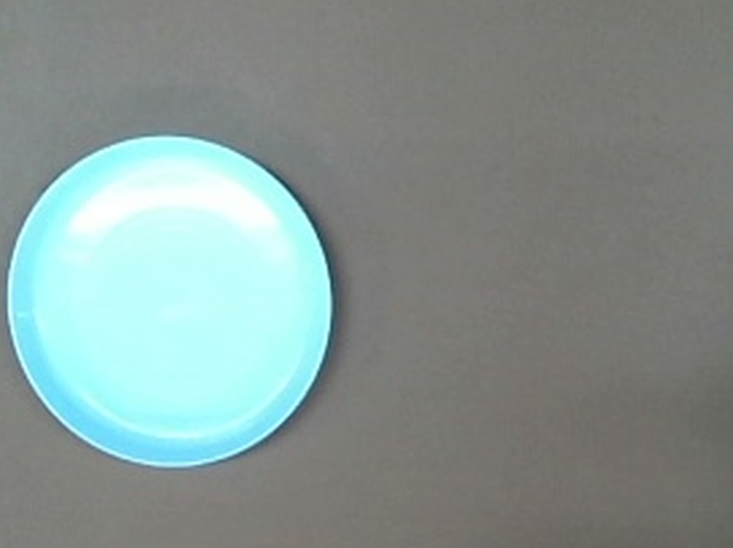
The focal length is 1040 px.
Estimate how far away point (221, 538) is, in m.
0.623
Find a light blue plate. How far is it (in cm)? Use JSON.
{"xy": [167, 269], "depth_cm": 59.3}
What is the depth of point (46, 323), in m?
0.601
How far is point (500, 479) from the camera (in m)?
0.608
